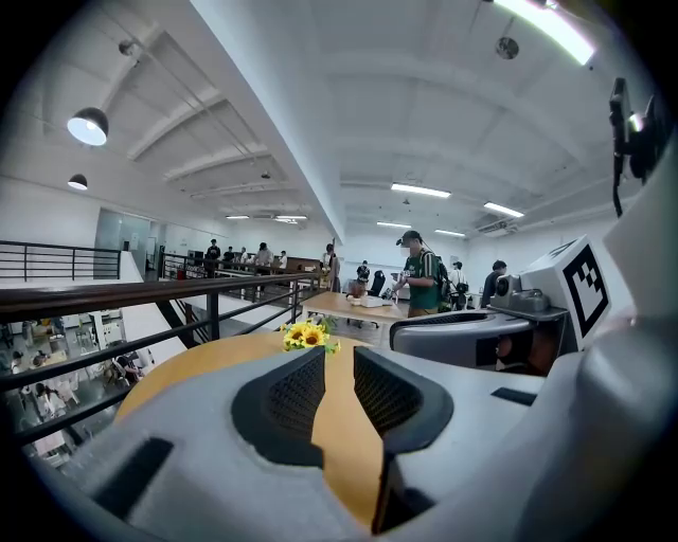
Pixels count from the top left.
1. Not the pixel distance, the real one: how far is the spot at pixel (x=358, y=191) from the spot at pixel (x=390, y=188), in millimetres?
962 mm.
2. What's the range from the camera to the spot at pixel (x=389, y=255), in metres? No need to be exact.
6.01 m.
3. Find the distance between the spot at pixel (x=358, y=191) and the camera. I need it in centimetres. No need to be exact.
451 cm.
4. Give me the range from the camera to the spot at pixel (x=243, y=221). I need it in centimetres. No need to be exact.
619 cm.
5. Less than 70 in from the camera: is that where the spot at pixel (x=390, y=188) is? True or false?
False.
